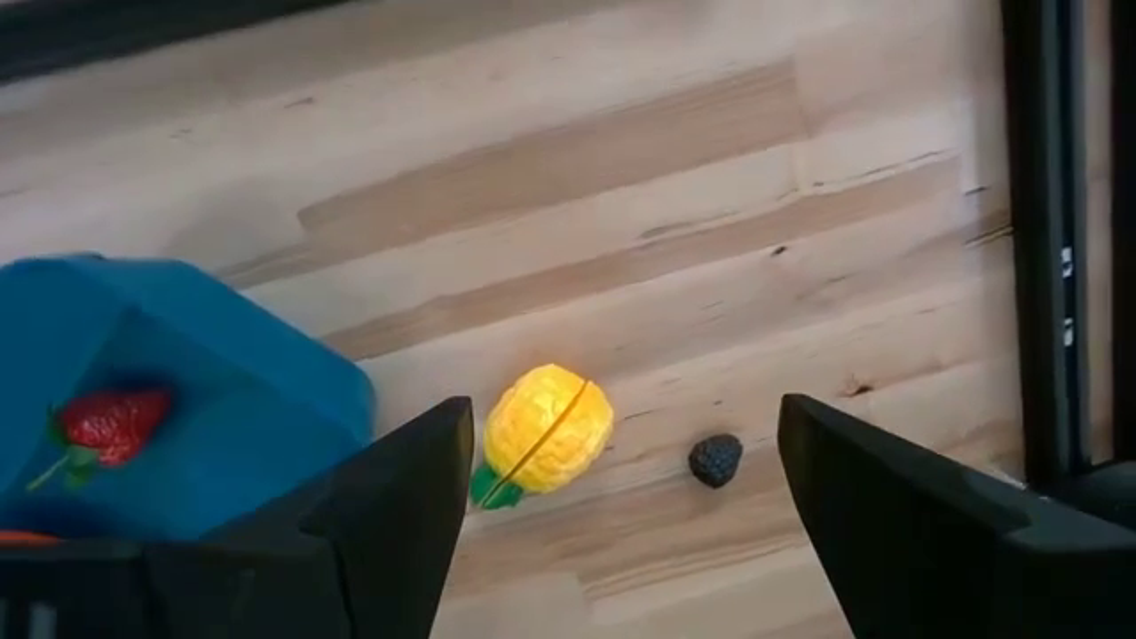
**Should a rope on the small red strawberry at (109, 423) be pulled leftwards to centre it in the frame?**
no

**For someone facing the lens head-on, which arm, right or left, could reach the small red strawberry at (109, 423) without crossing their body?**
right

